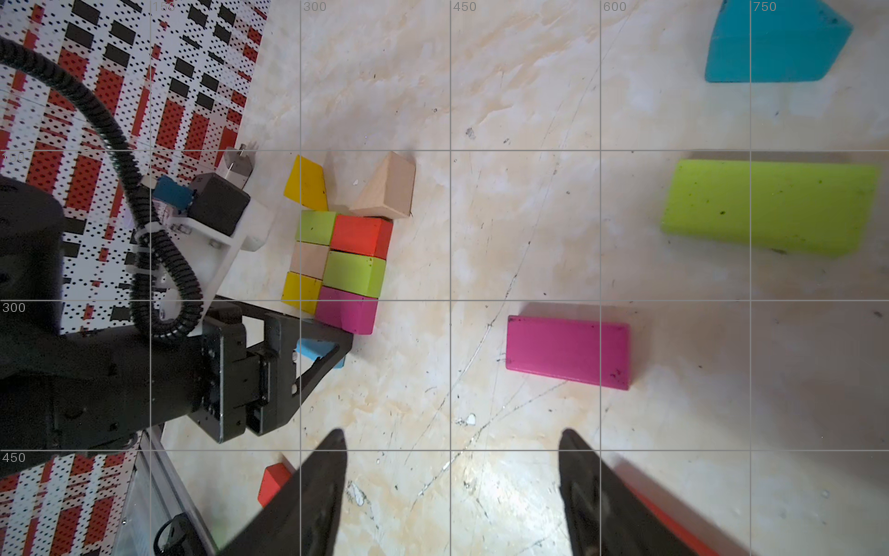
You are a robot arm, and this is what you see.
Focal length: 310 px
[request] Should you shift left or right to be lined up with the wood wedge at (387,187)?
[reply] Left
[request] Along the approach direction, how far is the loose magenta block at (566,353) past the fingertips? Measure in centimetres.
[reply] 6.1 centimetres
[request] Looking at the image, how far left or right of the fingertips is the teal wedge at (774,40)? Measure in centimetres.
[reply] Right by 12.8 centimetres
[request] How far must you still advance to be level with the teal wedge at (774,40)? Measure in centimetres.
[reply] 8.7 centimetres
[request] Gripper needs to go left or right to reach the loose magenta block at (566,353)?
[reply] Right
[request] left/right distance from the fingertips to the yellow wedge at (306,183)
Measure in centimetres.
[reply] Left by 14.2 centimetres
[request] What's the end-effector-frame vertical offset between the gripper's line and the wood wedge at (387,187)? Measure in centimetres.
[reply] Up by 3.8 centimetres
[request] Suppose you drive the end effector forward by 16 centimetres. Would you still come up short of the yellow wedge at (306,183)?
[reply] Yes
